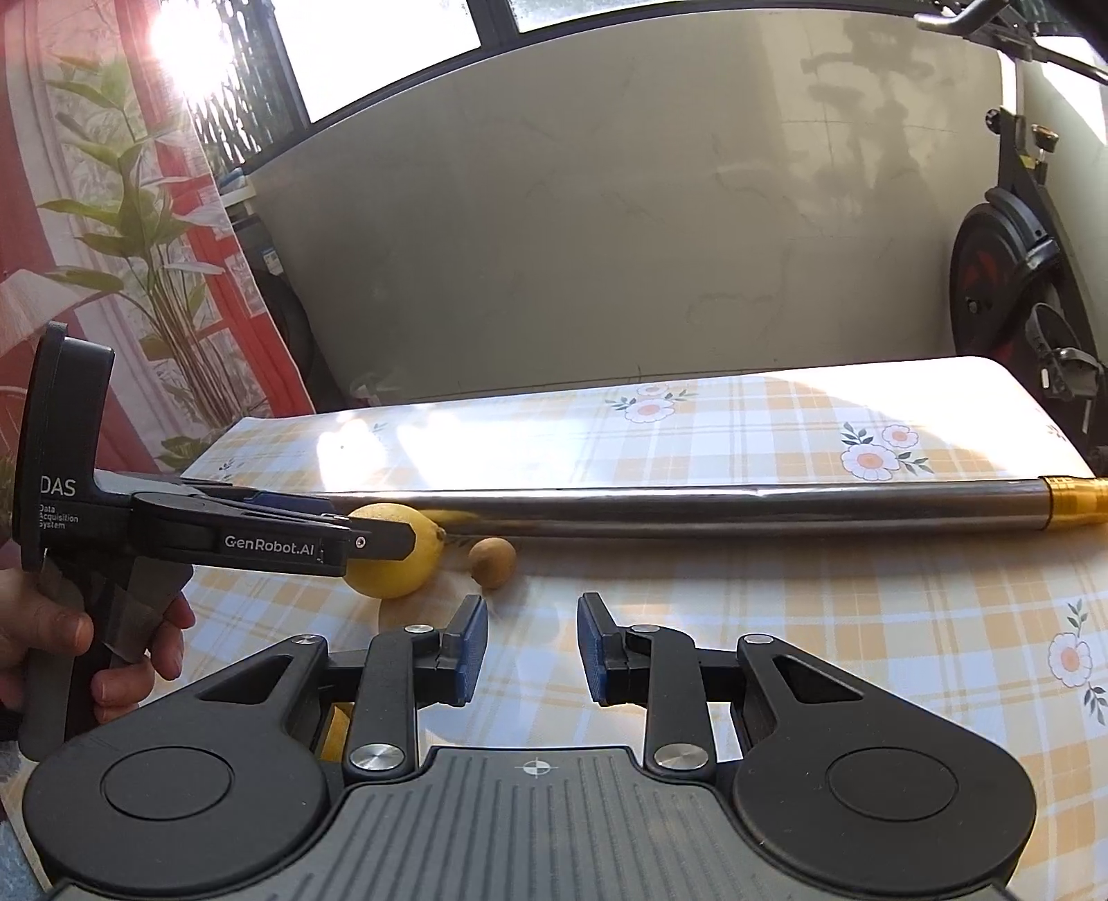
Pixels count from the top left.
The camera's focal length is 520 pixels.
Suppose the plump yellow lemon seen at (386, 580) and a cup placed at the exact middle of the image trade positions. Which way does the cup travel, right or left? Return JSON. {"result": "left"}
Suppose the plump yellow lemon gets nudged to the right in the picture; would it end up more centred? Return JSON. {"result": "yes"}
